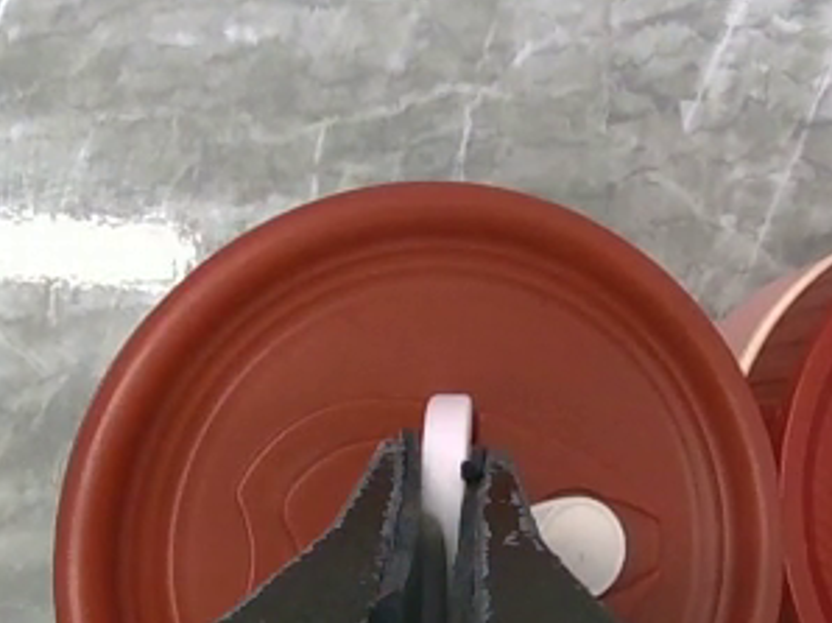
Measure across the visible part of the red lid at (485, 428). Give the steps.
Real size ≈ 10.4 cm
Opposite edges: (93, 403), (767, 447)
Size in pixels = √((767 - 93)² + (447 - 403)²) = 675 px
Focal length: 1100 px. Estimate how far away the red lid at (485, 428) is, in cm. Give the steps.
Distance = focal length · real size / size in pixels = 1100 · 10.4 / 675 = 16.9 cm
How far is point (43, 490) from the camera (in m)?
0.22
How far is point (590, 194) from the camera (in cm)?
26.0
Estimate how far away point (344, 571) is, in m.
0.10
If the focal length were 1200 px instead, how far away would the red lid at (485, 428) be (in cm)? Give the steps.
Distance = focal length · real size / size in pixels = 1200 · 10.4 / 675 = 18.5 cm
